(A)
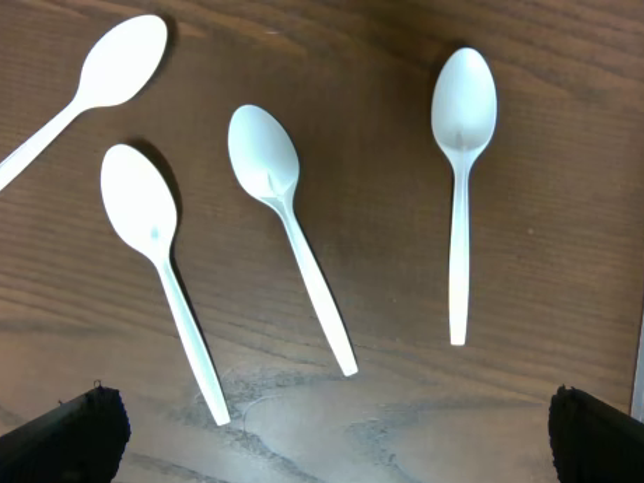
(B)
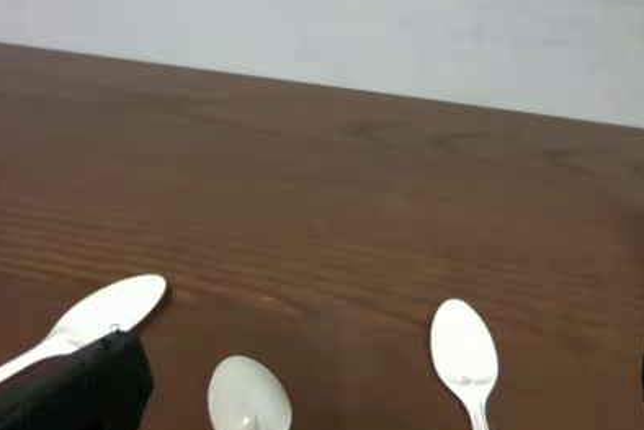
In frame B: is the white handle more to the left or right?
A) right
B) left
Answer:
B) left
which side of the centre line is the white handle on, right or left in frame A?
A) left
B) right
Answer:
A) left
